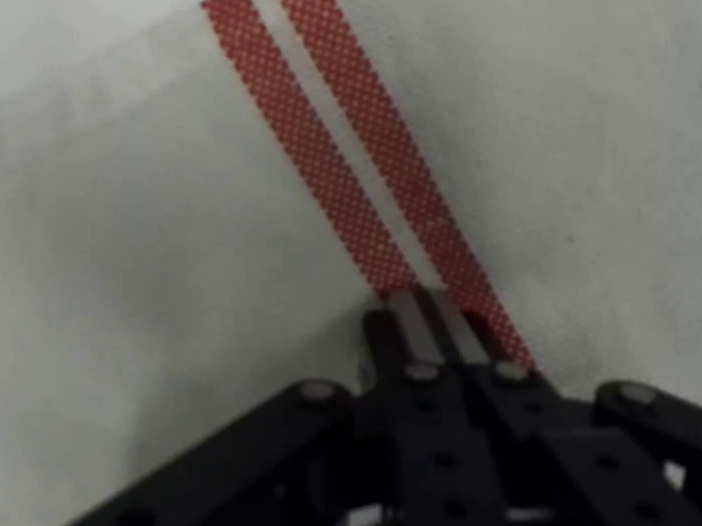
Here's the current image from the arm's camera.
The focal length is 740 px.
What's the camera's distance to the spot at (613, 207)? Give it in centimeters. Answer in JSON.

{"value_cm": 17.0}

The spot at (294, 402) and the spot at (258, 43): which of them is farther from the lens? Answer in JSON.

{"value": "spot at (258, 43)"}

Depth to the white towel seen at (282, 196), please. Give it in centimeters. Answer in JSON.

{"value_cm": 16.7}

